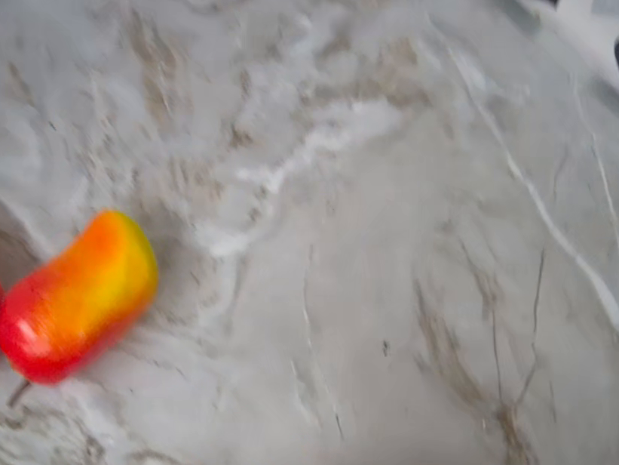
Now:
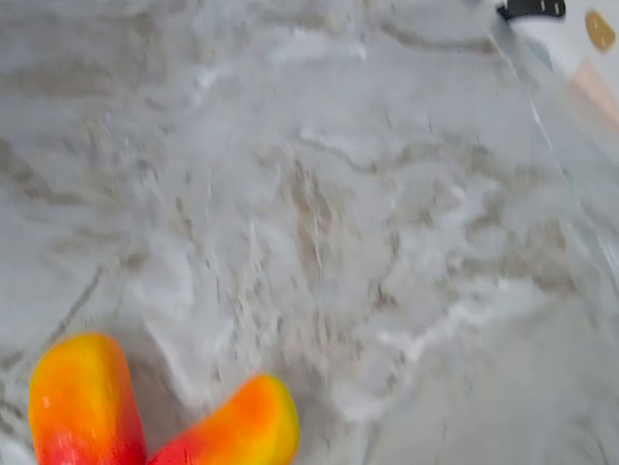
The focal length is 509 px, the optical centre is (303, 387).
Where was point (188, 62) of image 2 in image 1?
out of view
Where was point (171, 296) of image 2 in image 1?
[18, 162]
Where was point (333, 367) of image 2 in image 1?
[194, 209]
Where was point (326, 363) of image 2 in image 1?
[186, 206]
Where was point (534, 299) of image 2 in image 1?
[390, 117]
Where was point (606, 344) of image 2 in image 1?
[463, 151]
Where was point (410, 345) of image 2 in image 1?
[269, 178]
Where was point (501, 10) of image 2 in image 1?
out of view
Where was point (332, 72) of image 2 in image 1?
out of view
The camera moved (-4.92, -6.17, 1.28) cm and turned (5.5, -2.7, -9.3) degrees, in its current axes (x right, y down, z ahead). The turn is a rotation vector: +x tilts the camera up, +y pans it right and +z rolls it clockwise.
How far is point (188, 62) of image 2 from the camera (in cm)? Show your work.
Same point in image 1: out of view, so can't triangulate
Estimated depth ≈ 31.7 cm
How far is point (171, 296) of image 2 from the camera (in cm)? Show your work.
Same point in image 1: (18, 162)
Lens distortion: small, but non-square pixels can throw off triangulation
Estimated depth ≈ 27.6 cm
